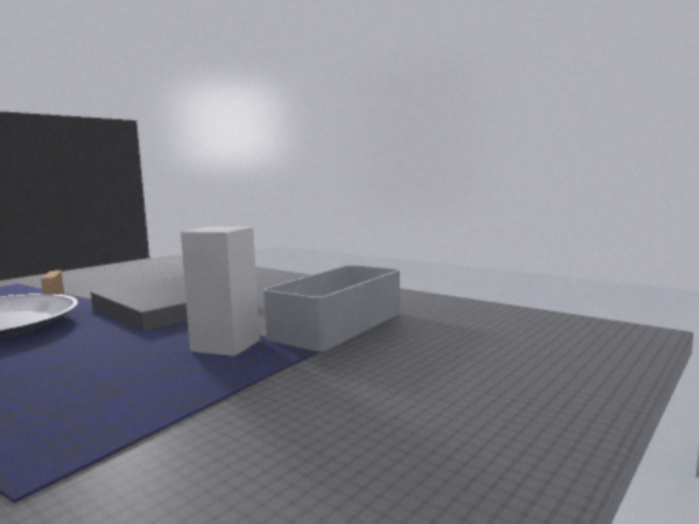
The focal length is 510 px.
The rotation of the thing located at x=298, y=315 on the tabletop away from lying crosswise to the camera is 56 deg.
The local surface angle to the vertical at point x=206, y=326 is 0 deg.
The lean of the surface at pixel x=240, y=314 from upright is 0 deg.
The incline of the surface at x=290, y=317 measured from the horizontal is 90 deg.
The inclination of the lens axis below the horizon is 10 deg.
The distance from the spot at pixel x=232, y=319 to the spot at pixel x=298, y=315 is 7cm.
